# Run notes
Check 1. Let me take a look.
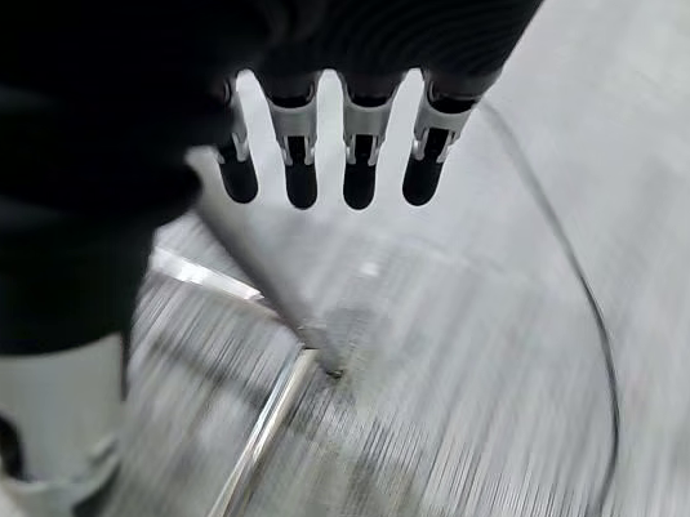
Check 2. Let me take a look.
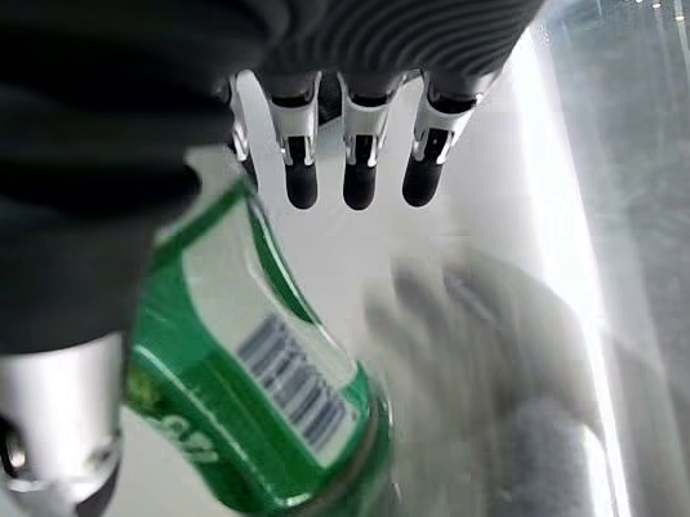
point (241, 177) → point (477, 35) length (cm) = 7.3
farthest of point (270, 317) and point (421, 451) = point (421, 451)
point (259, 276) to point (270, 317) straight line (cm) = 1.3
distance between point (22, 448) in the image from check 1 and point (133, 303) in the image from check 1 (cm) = 5.9
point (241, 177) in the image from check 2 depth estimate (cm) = 12.4
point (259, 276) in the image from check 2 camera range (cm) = 12.4
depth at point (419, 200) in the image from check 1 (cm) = 20.1
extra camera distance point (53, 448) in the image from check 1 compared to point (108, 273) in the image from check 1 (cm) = 2.3
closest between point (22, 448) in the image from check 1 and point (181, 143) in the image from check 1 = point (181, 143) in the image from check 1
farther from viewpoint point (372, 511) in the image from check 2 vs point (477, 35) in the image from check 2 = point (372, 511) in the image from check 2
